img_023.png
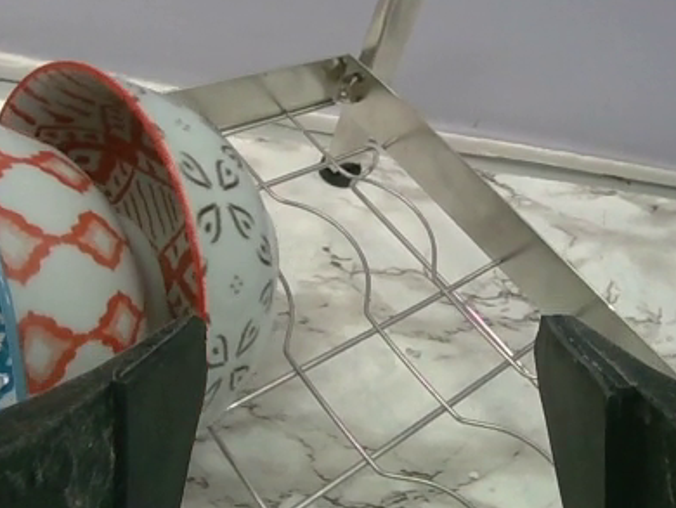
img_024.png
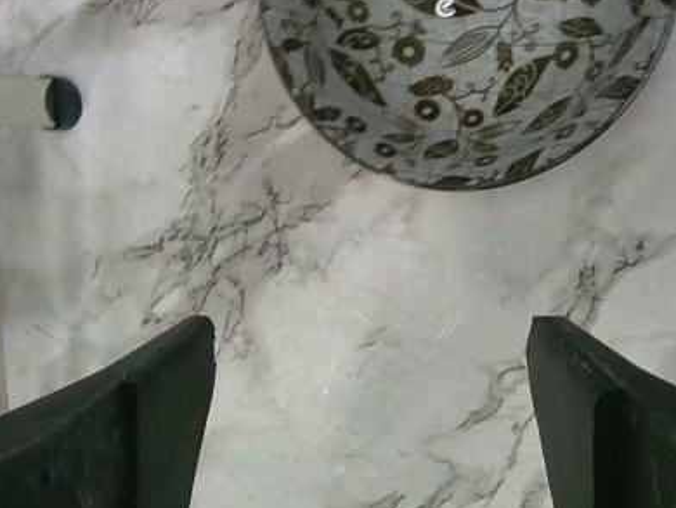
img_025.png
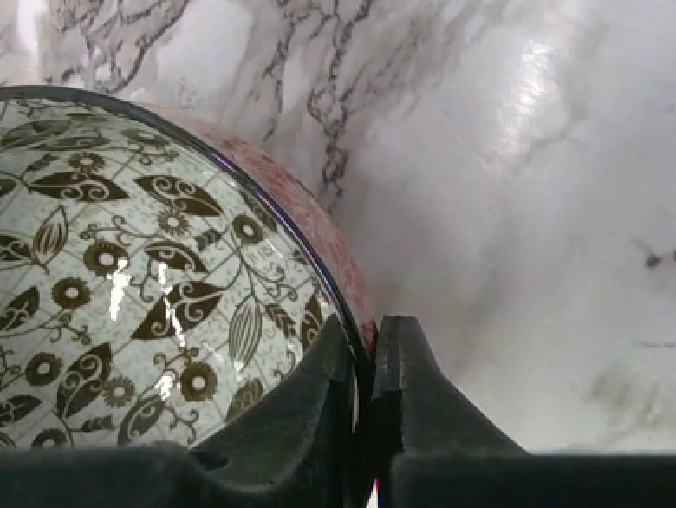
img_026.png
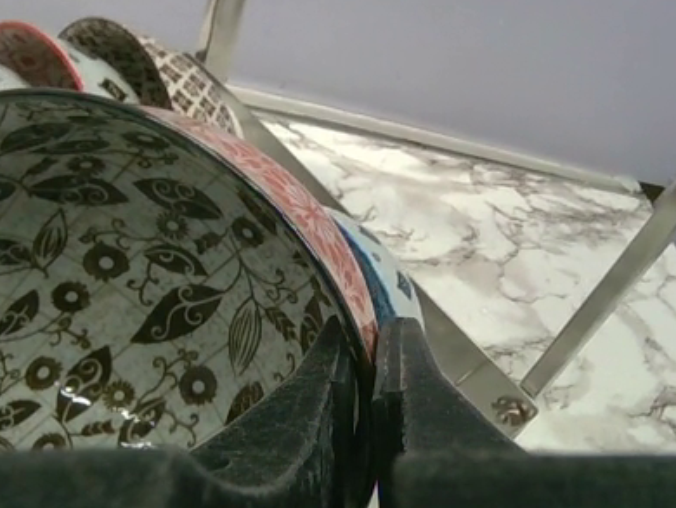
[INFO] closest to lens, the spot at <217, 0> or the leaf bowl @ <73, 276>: The leaf bowl @ <73, 276>.
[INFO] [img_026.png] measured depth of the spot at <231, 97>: 38.7 cm.
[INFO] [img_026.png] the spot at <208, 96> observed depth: 29.4 cm.
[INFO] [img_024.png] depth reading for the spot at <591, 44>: 20.4 cm.
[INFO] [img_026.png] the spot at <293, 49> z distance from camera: 53.0 cm.
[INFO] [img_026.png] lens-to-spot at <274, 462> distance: 7.4 cm.
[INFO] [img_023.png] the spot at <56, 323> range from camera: 14.7 cm.
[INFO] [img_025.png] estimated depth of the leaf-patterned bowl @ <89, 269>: 18.1 cm.
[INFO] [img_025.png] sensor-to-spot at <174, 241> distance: 17.6 cm.
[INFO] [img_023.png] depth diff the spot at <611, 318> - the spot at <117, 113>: 6.1 cm.
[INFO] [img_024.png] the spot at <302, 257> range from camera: 27.6 cm.
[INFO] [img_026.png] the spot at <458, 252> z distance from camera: 47.8 cm.
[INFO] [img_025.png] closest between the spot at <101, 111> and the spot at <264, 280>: The spot at <101, 111>.
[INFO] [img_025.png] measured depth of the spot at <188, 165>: 15.8 cm.
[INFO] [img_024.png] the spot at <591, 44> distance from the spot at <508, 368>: 12.1 cm.
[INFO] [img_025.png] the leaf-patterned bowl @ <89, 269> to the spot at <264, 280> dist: 4.6 cm.
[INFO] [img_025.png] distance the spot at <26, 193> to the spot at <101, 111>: 4.3 cm.
